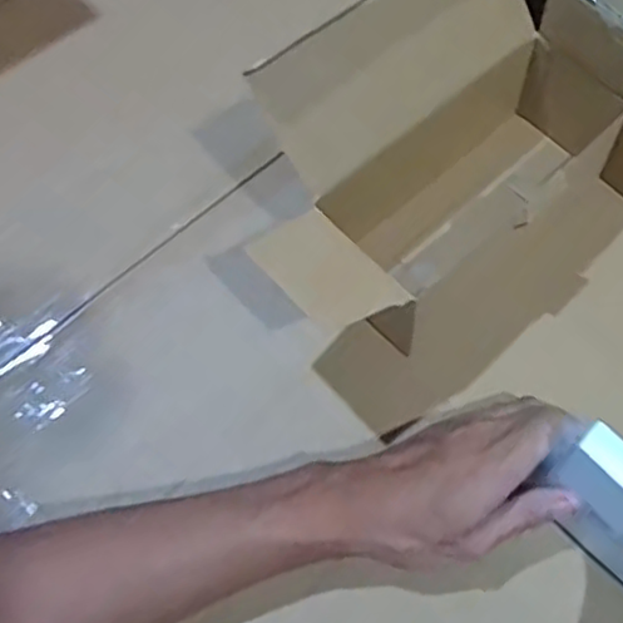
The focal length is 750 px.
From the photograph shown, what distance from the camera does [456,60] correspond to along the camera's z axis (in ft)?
1.538

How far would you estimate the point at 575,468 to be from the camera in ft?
1.417

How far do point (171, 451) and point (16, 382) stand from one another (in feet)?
0.341

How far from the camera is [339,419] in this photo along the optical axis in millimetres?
509

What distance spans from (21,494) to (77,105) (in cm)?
27.9

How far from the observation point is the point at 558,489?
17.12 inches

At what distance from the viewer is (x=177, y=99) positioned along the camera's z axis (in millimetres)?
603

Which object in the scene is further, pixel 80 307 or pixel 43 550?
pixel 80 307

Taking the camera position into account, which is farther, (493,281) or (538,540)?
(493,281)

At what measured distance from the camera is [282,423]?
1.694 ft

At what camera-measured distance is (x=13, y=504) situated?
509 millimetres

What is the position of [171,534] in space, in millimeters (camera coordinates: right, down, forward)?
(-67, 110, 433)

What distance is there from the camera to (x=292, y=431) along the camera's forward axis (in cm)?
51.5

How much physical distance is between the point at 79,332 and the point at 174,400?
77 millimetres

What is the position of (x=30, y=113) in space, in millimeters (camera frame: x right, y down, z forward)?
(-208, -153, 600)

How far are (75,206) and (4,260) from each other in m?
0.058

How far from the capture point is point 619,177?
53.7cm

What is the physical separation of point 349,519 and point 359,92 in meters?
0.243

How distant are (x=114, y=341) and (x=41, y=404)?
2.11 inches

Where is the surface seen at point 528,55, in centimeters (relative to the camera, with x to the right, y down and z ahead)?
(15.9, -18.8, 51.7)

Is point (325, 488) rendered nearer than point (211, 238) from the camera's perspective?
Yes
